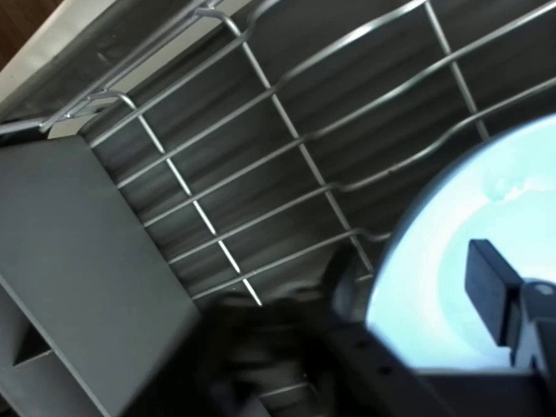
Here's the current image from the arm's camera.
Operator: Of the two, the spot at (x=113, y=323) and the spot at (x=268, y=294), which one is farther back?
Robot: spot at (x=268, y=294)
Operator: Of the two, the spot at (x=497, y=90) and the grey utensil holder near (x=53, y=256), which one is farther back?
Robot: grey utensil holder near (x=53, y=256)
Operator: Of the two, the spot at (x=426, y=69) and the spot at (x=99, y=99), which one is farther back?
Robot: spot at (x=99, y=99)
